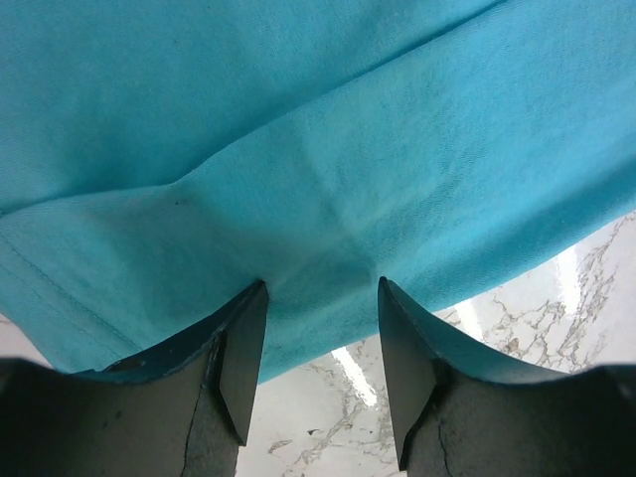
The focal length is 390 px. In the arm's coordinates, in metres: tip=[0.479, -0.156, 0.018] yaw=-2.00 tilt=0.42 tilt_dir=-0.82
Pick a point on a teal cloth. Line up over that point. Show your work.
Teal cloth: pixel (197, 148)
Going straight down, the gripper lands at: (317, 282)
Gap right in the picture: about -0.037 m
Gap up in the picture: about 0.056 m
Picture right, in the arm's axes = (cos(yaw), sin(yaw)) = (cos(-2.00), sin(-2.00)) = (-0.416, -0.909)
Picture up, in the arm's axes = (-sin(yaw), cos(yaw)) = (0.909, -0.416)
Move = gap right * picture right + gap up * picture up = -0.037 * (-0.416, -0.909) + 0.056 * (0.909, -0.416) = (0.066, 0.010) m
Target = tip + move = (0.479, -0.156) + (0.066, 0.010) = (0.545, -0.146) m
Length of the move = sqrt(0.066^2 + 0.010^2) = 0.067 m
Already lined up (within 0.02 m)? 0.067 >= 0.02, so no
